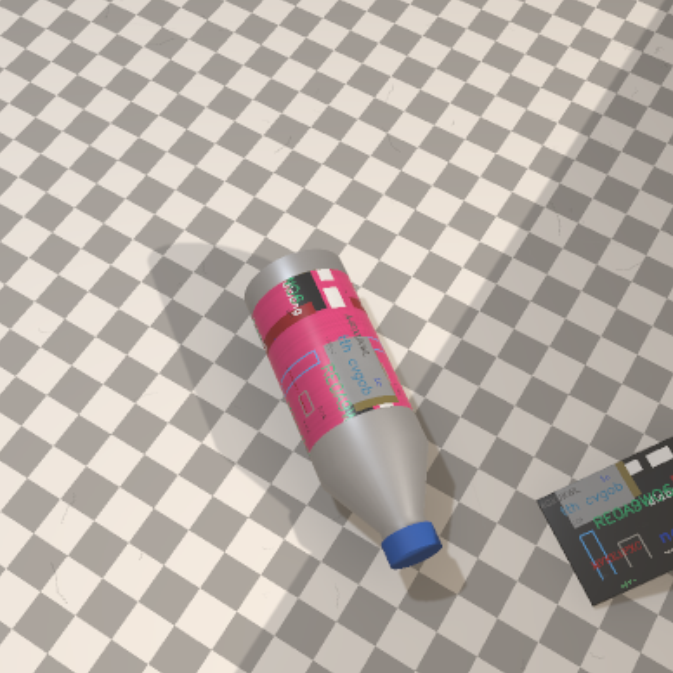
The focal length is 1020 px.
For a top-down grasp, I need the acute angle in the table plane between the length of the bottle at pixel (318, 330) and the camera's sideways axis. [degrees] 68°
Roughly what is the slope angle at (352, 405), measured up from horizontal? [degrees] 10°
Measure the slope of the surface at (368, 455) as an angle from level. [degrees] 31°
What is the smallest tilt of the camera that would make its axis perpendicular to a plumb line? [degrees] 60°
